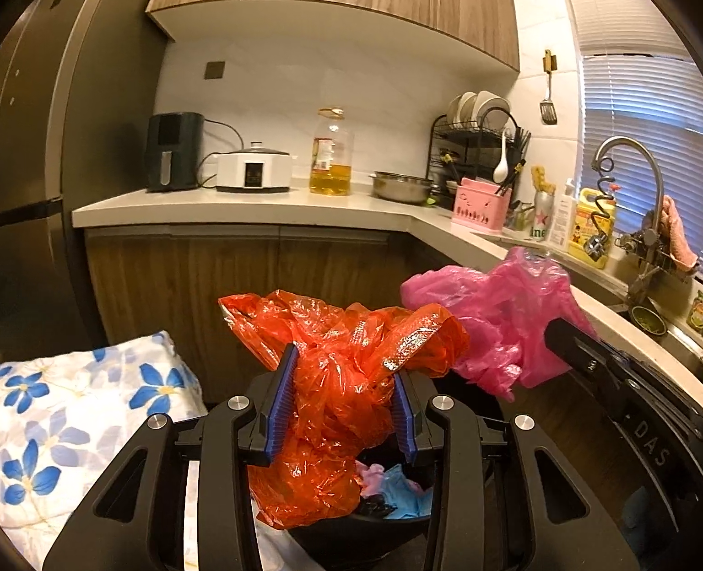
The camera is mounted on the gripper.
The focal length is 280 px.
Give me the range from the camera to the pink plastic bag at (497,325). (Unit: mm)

136mm

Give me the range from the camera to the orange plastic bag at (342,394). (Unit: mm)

93mm

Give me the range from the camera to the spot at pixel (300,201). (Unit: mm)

723mm

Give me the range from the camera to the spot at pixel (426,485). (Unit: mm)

284mm

